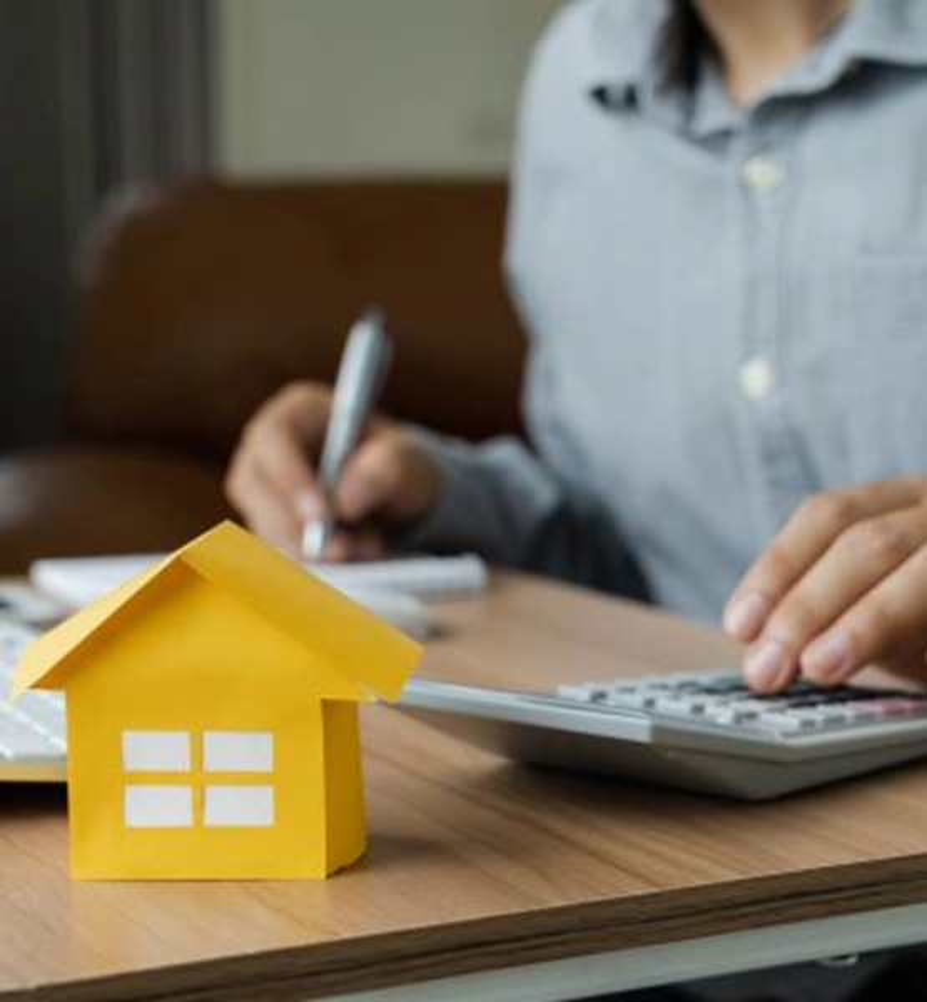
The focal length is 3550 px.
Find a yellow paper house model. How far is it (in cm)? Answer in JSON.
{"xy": [217, 717], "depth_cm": 101.5}
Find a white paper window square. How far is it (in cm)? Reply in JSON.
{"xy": [238, 752], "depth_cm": 101.6}
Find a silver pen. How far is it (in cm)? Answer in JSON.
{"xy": [349, 413], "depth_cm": 157.7}
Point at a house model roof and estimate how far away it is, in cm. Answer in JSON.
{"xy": [258, 592], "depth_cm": 101.3}
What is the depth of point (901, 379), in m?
1.559
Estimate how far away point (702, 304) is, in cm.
163.5
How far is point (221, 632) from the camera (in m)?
1.013
